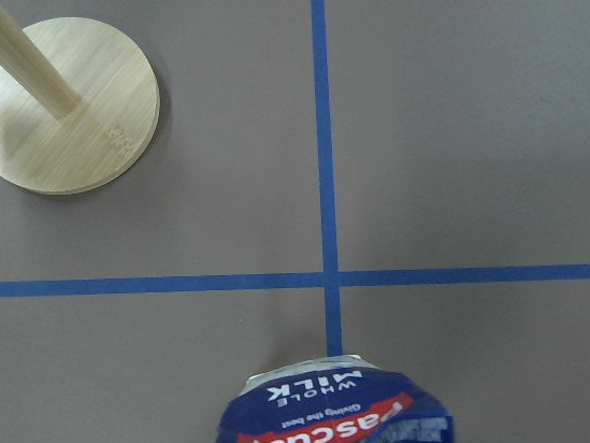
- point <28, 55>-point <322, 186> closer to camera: point <28, 55>
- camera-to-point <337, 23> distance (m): 0.375
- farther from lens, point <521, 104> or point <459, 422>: point <521, 104>
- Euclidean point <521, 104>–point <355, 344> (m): 0.210
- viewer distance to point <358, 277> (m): 0.334
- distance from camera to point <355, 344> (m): 0.325
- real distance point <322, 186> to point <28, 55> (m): 0.193
